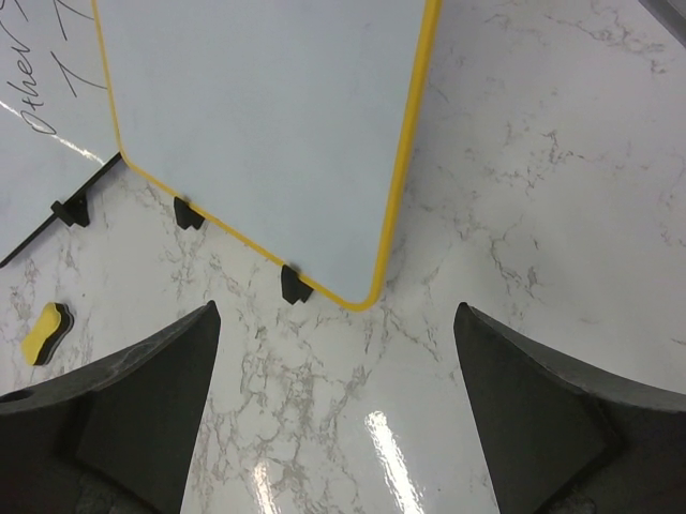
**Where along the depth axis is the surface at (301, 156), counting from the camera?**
About 27.0 cm.

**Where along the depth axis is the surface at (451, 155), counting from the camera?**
About 31.0 cm.

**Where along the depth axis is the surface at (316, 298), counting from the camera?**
About 33.7 cm.

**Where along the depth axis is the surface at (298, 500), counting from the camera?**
About 30.9 cm.

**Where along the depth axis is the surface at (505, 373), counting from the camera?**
About 10.5 cm.

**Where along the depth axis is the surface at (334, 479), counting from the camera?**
About 29.9 cm.

